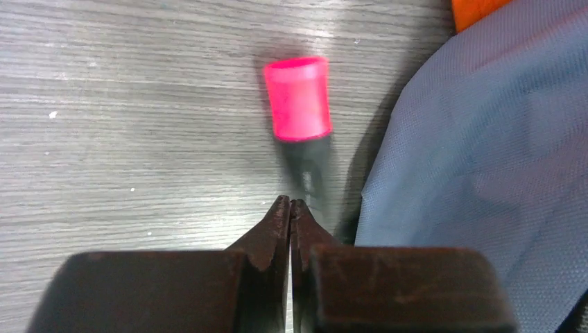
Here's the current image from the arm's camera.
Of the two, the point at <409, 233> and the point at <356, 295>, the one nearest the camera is the point at <356, 295>.
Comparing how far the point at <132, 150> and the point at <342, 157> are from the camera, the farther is the point at <342, 157>.
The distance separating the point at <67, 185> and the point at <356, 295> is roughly six inches.
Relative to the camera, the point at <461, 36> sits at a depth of five inches.
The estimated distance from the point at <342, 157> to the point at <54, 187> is six inches.
